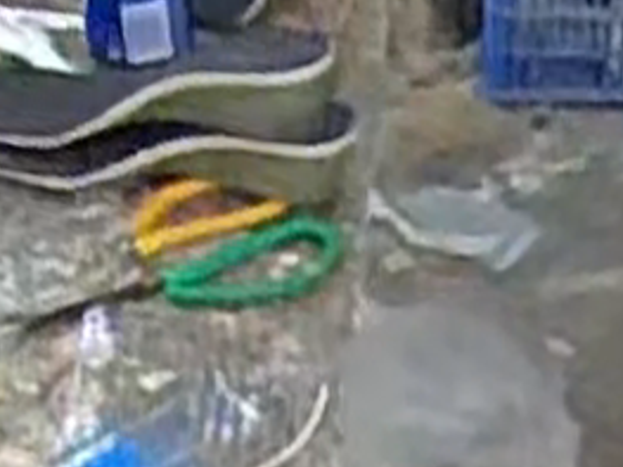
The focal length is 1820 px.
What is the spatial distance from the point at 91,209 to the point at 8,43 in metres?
0.175

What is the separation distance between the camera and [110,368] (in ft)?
2.984

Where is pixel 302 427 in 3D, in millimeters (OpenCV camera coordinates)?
(-5, 92, 869)

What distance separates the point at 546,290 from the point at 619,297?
0.080 m

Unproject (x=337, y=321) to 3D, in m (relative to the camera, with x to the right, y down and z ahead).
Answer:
(0.013, 0.045, 0.933)

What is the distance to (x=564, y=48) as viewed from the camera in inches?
91.50

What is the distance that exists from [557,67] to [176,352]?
4.930ft

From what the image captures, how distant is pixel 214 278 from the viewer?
97.3cm

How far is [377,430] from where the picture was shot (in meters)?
1.711

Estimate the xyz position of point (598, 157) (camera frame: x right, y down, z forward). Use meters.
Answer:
(0.373, -0.099, 2.410)

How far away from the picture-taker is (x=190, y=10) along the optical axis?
1.096m

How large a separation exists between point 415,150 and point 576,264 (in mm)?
464

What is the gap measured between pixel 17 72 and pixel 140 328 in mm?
242

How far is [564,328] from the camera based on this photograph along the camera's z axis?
2010mm

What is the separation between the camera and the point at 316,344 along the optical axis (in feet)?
3.007

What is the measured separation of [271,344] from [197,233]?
0.316 feet

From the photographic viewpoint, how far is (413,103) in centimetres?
248.3

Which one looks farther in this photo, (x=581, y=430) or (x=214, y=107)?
(x=581, y=430)

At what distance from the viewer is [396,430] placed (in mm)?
1716
